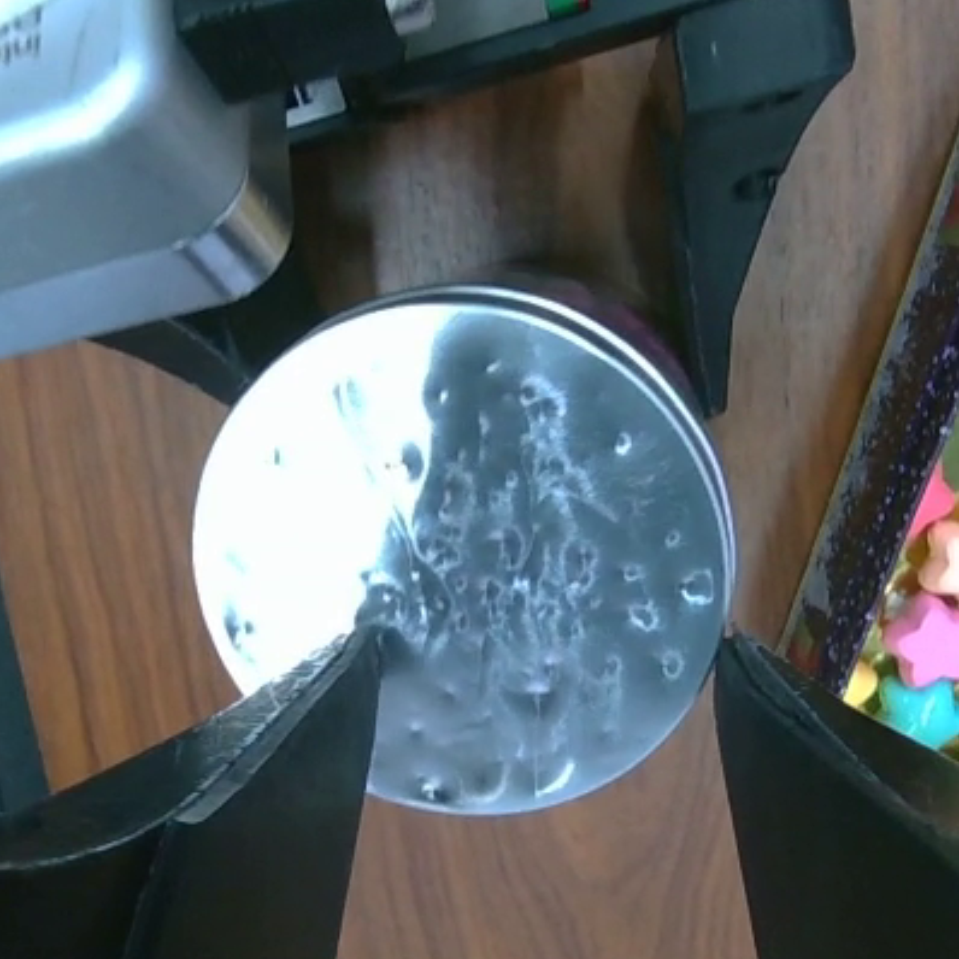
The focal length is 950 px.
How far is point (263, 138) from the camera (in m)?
0.083
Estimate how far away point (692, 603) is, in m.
0.145
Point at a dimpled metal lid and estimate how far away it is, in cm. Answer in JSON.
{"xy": [463, 473], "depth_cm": 14.3}
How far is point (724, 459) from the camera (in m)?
0.242
